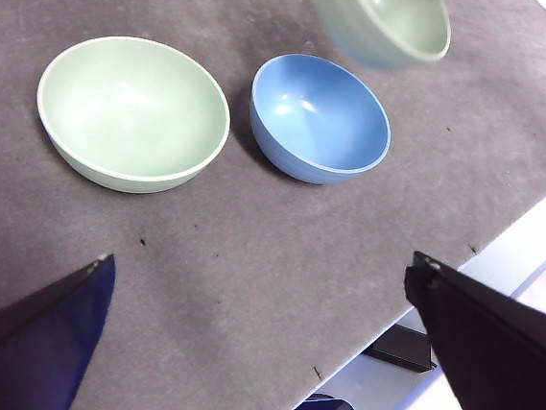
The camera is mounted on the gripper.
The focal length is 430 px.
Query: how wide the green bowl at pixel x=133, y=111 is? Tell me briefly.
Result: I'd say 0.138m.
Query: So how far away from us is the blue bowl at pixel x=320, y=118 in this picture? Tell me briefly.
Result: Looks like 0.452m.
